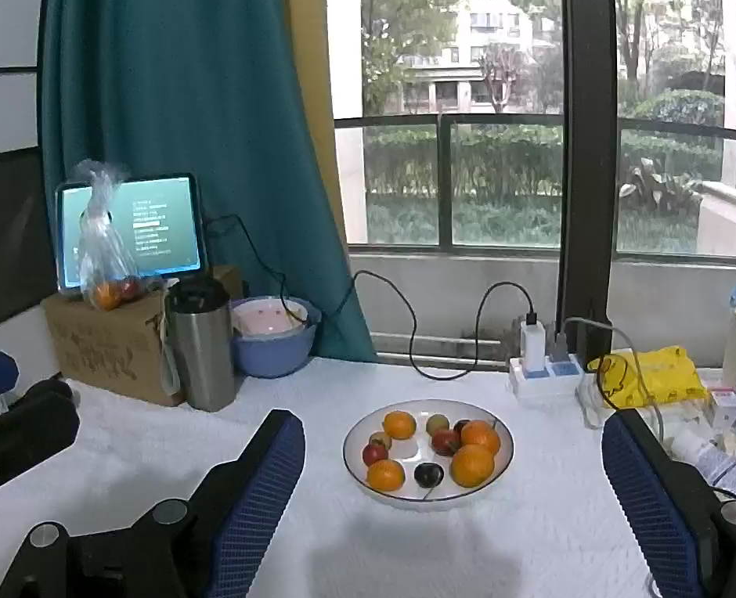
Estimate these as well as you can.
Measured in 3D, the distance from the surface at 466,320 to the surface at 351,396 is 26.1 cm.
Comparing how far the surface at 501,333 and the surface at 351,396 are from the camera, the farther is the surface at 501,333.
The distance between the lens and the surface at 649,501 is 7.9 cm.
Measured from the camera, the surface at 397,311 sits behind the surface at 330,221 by 15.3 cm.
